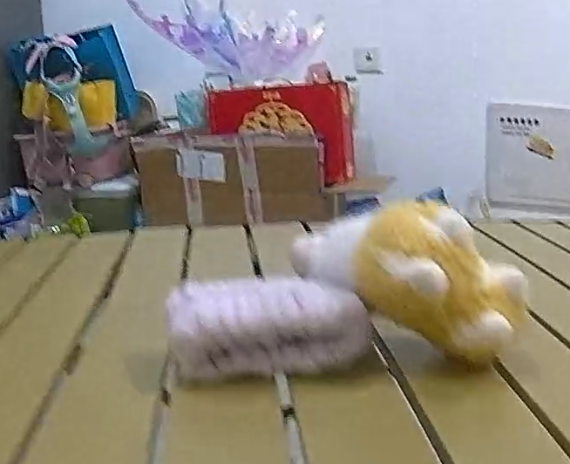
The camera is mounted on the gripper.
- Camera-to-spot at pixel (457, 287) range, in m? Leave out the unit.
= 0.31
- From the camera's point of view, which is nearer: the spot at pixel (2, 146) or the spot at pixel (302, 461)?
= spot at pixel (302, 461)
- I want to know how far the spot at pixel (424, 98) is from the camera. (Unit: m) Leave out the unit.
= 2.09
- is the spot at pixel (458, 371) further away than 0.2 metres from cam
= Yes
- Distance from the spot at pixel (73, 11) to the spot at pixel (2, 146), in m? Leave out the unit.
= 0.62
